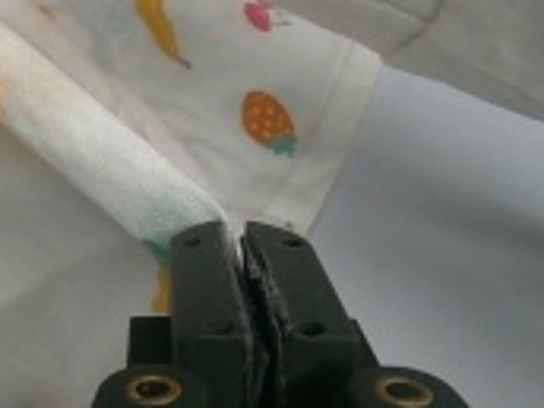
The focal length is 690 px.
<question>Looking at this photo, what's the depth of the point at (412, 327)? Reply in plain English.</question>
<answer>The point at (412, 327) sits 23.7 cm from the camera.</answer>
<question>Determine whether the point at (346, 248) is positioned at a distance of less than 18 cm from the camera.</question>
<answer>Nope</answer>
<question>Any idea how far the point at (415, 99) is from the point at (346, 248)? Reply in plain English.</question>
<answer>Going straight from the point at (415, 99) to the point at (346, 248) covers 9.7 cm.</answer>
